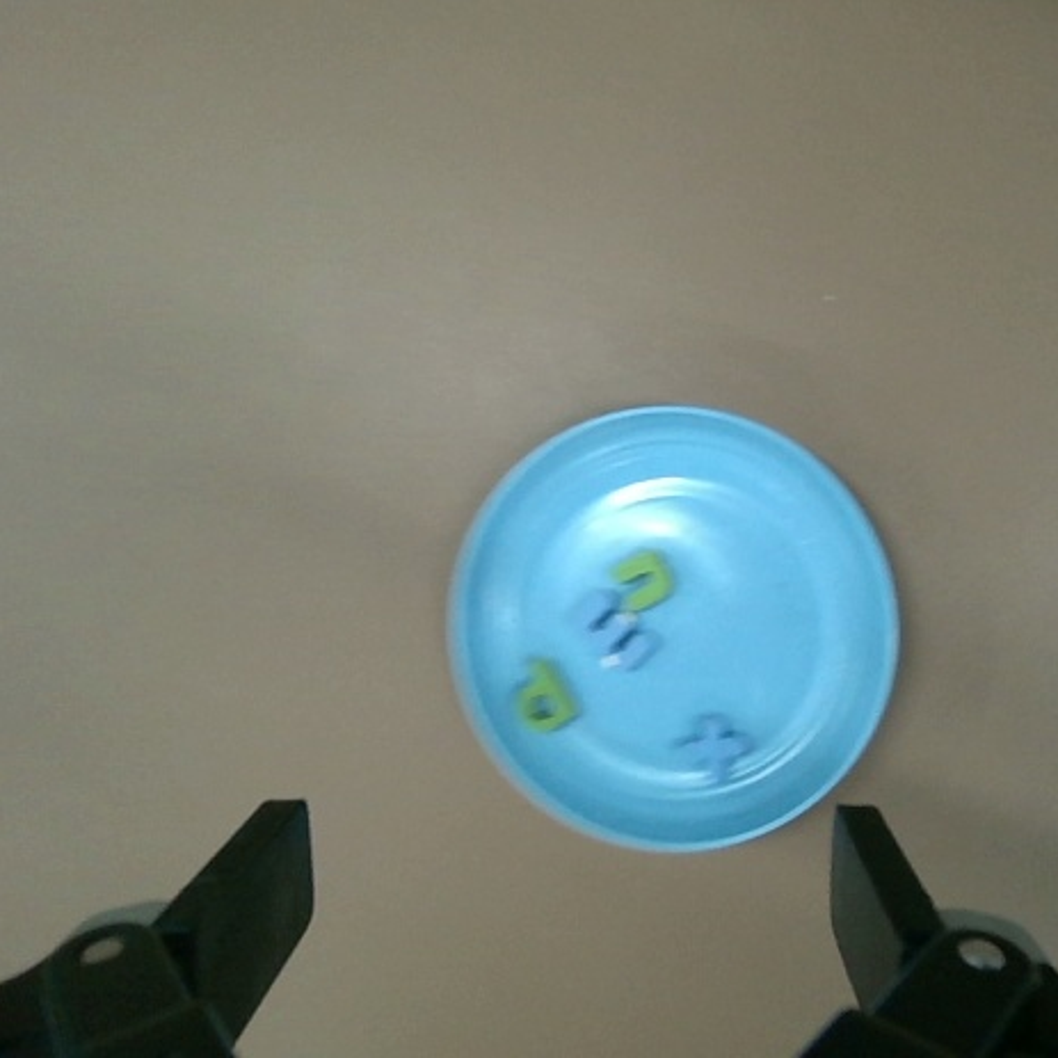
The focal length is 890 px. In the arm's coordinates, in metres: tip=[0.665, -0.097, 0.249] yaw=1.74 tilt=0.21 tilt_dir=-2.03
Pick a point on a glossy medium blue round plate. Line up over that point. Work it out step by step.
Glossy medium blue round plate: pixel (672, 622)
Where the gripper would land: (700, 670)
Error right in the picture ≈ -0.012 m
Error up in the picture ≈ 0.022 m
Picture right, in the arm's axes = (cos(yaw), sin(yaw)) = (cos(1.74), sin(1.74)) = (-0.168, 0.986)
Picture up, in the arm's axes = (-sin(yaw), cos(yaw)) = (-0.986, -0.168)
Move = error right * picture right + error up * picture up = -0.012 * (-0.168, 0.986) + 0.022 * (-0.986, -0.168) = (-0.020, -0.016) m
Goal = tip + move = (0.665, -0.097) + (-0.020, -0.016) = (0.645, -0.113) m
Distance to move = sqrt((-0.020)^2 + (-0.016)^2) = 0.026 m
Already lined up (within 0.02 m)? 0.026 >= 0.02, so no
